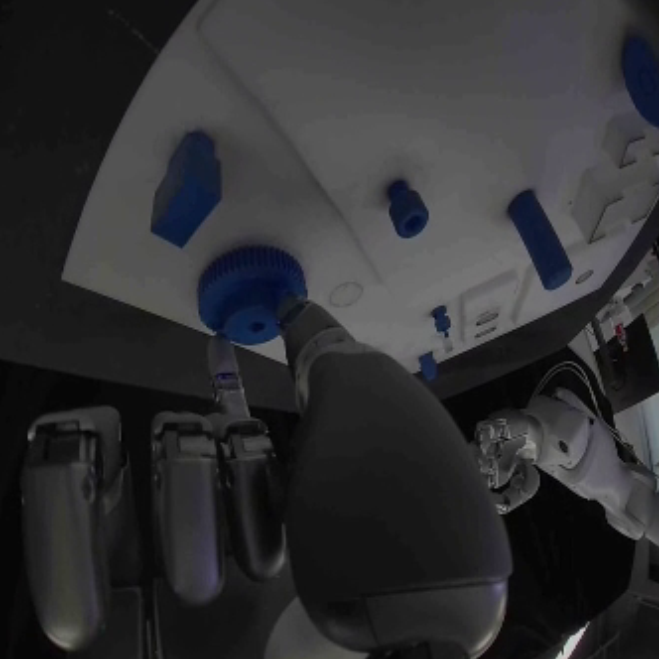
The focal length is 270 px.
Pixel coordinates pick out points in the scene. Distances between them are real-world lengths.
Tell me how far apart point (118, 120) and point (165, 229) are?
0.140ft

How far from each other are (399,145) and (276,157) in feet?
0.142

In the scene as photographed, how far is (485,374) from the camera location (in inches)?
21.28

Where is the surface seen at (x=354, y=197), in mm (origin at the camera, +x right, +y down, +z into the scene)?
(10, -41, 100)

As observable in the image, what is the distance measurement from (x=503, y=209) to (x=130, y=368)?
0.866 ft

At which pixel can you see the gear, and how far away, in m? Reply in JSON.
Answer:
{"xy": [249, 280], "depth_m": 0.121}

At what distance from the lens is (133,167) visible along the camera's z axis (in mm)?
74

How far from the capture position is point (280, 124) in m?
0.071

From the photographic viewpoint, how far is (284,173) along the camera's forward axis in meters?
0.097

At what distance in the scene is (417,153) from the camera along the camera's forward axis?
0.295ft

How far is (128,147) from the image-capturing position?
0.068 metres

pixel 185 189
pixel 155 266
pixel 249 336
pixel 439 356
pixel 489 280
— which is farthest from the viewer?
pixel 439 356

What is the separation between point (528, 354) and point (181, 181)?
65.6 centimetres

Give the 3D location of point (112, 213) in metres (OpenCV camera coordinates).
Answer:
(-0.085, -0.042, 0.082)

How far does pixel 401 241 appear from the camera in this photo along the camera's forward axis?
12.7 cm

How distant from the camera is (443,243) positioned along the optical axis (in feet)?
0.438

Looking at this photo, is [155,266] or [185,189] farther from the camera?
[155,266]

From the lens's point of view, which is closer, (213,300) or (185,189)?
(185,189)
